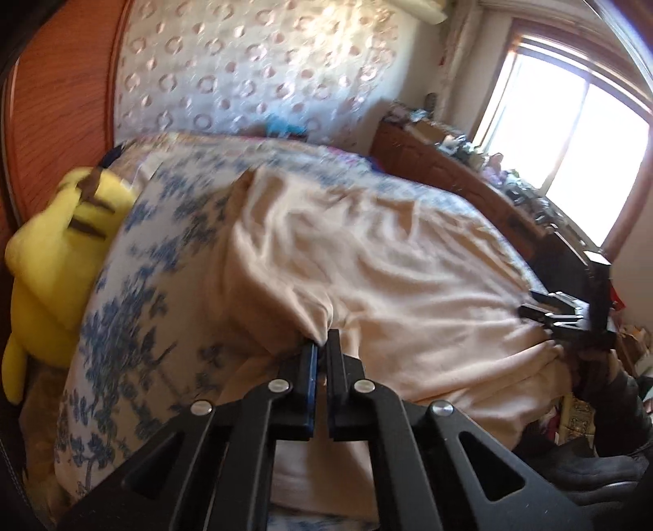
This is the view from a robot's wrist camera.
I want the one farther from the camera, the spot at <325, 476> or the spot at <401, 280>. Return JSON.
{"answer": "spot at <401, 280>"}
